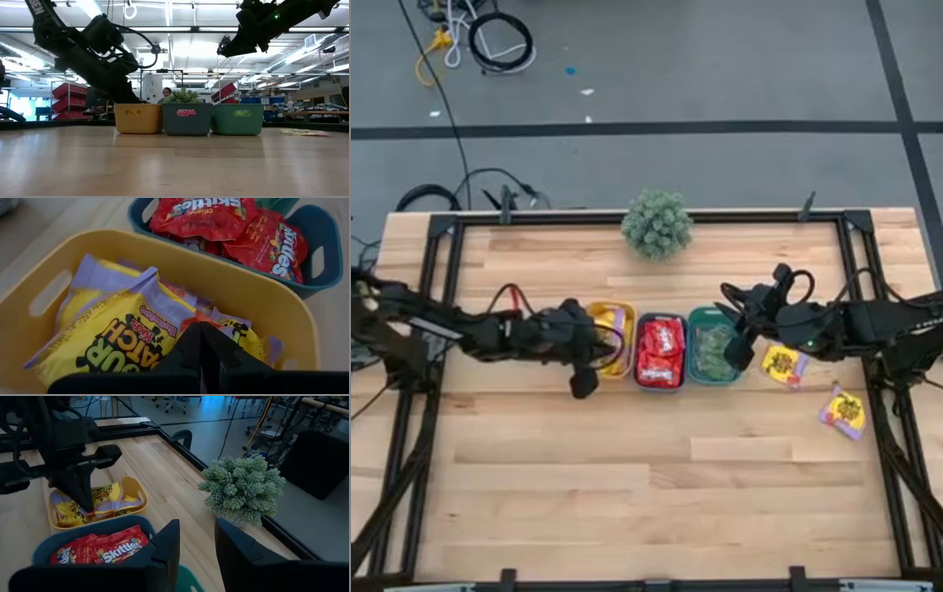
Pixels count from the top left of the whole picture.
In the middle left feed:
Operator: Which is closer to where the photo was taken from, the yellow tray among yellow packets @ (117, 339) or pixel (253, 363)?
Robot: pixel (253, 363)
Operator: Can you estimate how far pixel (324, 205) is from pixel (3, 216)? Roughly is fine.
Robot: 43 centimetres
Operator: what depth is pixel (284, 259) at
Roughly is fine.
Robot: 14 centimetres
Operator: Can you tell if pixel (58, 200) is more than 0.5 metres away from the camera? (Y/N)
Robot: N
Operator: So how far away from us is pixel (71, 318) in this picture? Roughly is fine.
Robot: 11 centimetres
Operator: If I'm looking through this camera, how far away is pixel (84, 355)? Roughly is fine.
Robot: 9 centimetres
